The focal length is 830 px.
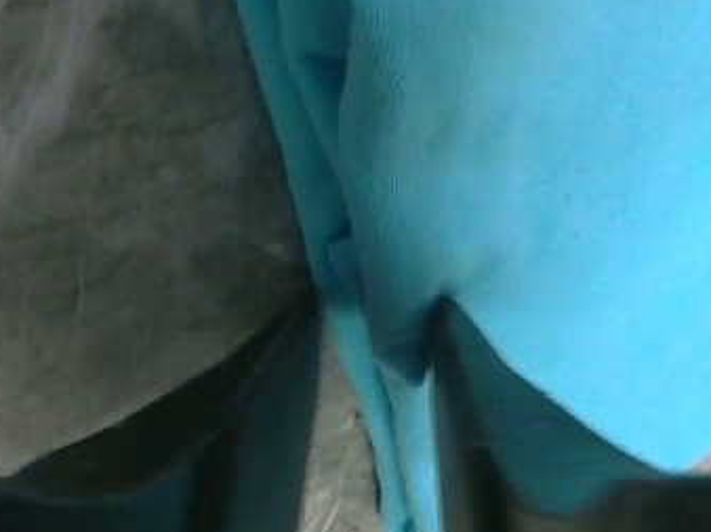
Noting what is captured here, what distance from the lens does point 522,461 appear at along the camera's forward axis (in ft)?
0.26

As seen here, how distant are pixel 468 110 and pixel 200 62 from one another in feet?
0.12

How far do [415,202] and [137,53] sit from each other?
0.140 ft

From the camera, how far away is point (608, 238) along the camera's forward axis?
0.15 m

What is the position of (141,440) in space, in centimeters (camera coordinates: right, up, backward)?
(-2.1, -1.7, -8.5)

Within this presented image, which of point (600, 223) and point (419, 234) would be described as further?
point (600, 223)

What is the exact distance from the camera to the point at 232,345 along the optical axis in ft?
0.38

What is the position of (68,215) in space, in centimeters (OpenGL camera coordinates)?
(-3.8, 0.7, -11.1)

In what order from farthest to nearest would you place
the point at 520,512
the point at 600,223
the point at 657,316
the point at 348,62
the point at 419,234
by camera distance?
the point at 657,316, the point at 600,223, the point at 419,234, the point at 348,62, the point at 520,512

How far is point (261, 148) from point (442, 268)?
34 millimetres

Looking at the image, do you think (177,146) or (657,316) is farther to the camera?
(657,316)

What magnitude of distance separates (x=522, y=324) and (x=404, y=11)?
7.5cm

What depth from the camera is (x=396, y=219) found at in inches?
4.67

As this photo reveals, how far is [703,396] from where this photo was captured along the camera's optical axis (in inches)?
8.23

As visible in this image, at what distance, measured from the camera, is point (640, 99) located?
0.431 ft

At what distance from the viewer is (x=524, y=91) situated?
11.6 centimetres

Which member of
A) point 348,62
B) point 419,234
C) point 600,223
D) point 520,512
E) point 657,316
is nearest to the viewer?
point 520,512

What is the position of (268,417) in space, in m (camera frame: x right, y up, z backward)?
(-0.012, -0.022, -0.121)

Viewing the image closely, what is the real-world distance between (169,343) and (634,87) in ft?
0.28

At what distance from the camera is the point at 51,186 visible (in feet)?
0.35

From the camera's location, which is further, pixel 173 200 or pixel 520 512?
pixel 173 200

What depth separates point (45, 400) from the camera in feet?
0.43

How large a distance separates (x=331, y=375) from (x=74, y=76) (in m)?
0.09
